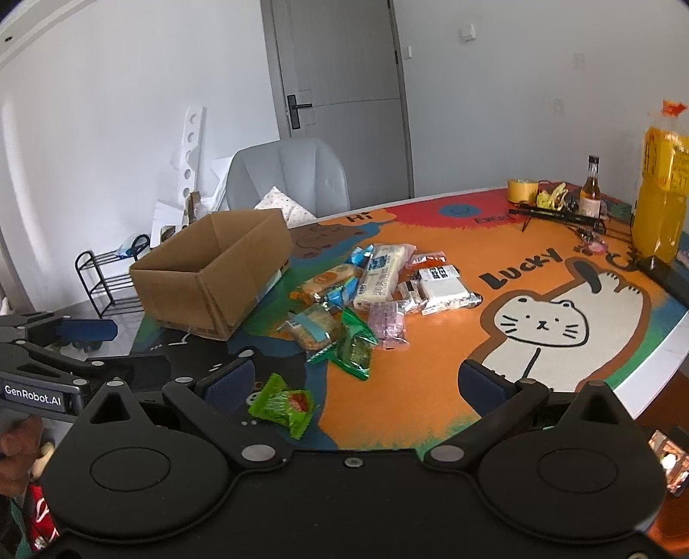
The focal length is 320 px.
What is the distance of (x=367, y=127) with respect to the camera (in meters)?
2.005

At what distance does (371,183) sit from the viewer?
221.0 centimetres

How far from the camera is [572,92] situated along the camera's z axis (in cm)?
73.6

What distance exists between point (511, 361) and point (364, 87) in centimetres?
209.7

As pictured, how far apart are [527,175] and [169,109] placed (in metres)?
2.041

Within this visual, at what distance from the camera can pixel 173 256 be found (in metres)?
0.448

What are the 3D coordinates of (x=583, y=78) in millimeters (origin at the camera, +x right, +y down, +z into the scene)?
(730, -653, 661)

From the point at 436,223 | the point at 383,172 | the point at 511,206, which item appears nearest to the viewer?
the point at 436,223

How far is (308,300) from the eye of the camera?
1.335 feet

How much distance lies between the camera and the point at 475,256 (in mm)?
485

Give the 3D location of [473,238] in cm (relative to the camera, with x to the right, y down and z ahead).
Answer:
(21.1, -8.0, 53.9)

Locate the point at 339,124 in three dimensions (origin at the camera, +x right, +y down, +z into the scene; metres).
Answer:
(-0.092, -1.059, 1.947)

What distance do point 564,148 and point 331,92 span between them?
1.512 metres

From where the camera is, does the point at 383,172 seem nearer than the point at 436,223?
No

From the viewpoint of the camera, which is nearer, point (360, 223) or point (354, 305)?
point (354, 305)

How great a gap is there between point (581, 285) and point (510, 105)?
105.1 cm

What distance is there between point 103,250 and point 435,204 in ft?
7.583

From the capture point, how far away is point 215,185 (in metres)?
1.869

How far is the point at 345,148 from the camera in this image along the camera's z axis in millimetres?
2036

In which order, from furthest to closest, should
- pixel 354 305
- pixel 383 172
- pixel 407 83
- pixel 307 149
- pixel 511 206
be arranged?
pixel 383 172 → pixel 407 83 → pixel 307 149 → pixel 511 206 → pixel 354 305

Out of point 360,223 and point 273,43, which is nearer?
point 360,223

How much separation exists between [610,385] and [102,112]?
257.5cm

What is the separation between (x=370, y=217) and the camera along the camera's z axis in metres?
0.687
